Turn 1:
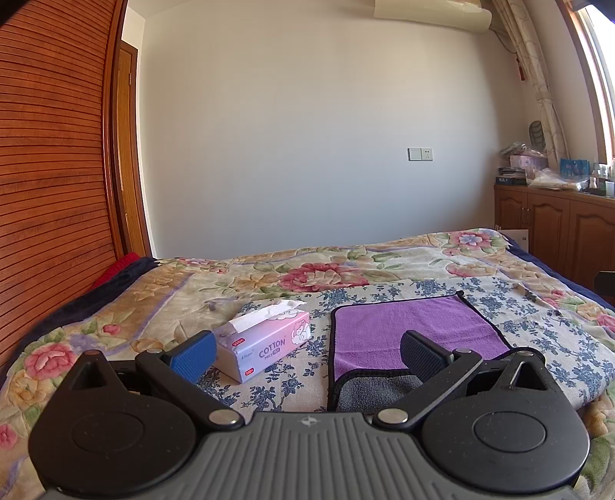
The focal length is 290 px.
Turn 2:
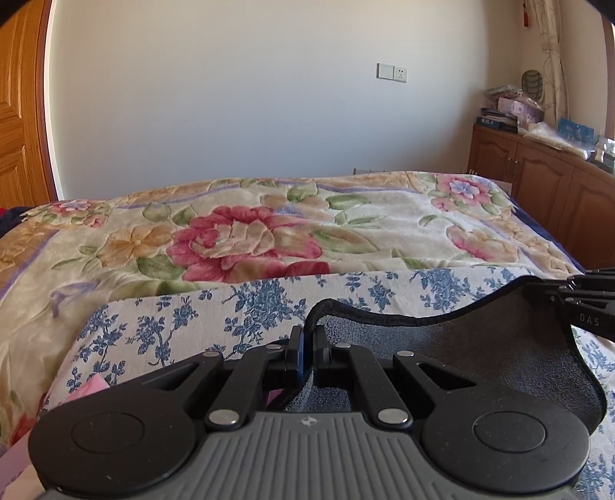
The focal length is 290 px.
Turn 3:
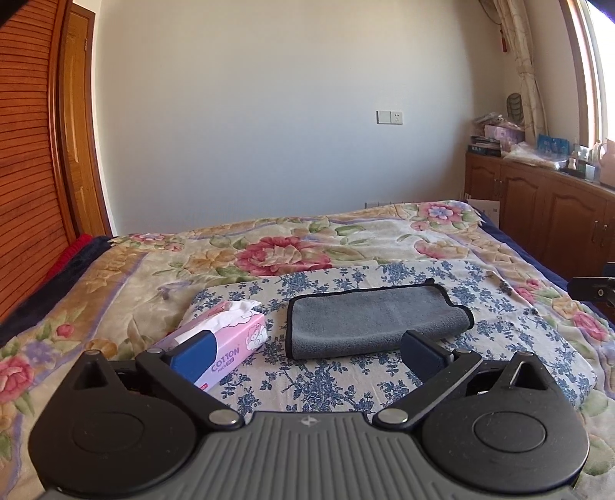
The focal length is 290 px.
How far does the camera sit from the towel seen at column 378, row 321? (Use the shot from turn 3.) The towel seen at column 378, row 321 appears at a camera distance of 450 mm.
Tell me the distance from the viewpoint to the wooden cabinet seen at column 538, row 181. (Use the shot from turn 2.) The wooden cabinet seen at column 538, row 181 is at a depth of 987 mm.
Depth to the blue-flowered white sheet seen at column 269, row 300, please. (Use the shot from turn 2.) Along the camera's viewing axis, the blue-flowered white sheet seen at column 269, row 300 is 313 mm out.
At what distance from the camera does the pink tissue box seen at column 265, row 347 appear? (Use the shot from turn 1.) From where the picture was taken, the pink tissue box seen at column 265, row 347 is about 393 mm away.
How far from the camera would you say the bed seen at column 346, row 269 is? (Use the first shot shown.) From the lens, the bed seen at column 346, row 269 is about 903 mm away.
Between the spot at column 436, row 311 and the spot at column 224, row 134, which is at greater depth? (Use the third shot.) Checking the spot at column 436, row 311 against the spot at column 224, row 134, the farther from the camera turns out to be the spot at column 224, row 134.
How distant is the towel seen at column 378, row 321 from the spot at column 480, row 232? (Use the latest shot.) The direct distance between the spot at column 480, row 232 and the towel seen at column 378, row 321 works out to 657 mm.
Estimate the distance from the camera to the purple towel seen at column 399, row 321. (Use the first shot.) Measured from the camera, the purple towel seen at column 399, row 321 is 499 mm away.
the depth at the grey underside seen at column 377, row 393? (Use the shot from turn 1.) From where the picture was taken, the grey underside seen at column 377, row 393 is about 293 mm away.
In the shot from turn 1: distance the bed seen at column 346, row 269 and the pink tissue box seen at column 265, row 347 The 3D distance between the bed seen at column 346, row 269 and the pink tissue box seen at column 265, row 347 comes to 550 mm.
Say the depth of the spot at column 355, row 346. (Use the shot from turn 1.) The range from the camera to the spot at column 355, row 346 is 435 mm.
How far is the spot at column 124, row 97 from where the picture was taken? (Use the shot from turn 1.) The spot at column 124, row 97 lies at roughly 1402 mm from the camera.
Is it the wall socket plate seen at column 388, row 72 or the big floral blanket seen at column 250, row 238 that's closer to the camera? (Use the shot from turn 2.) Comparing how far the wall socket plate seen at column 388, row 72 and the big floral blanket seen at column 250, row 238 are from the camera, the nearer is the big floral blanket.
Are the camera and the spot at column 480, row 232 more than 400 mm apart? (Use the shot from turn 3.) yes
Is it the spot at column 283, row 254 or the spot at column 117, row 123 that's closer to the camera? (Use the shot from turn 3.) Between the spot at column 283, row 254 and the spot at column 117, row 123, the one more in the foreground is the spot at column 283, row 254.
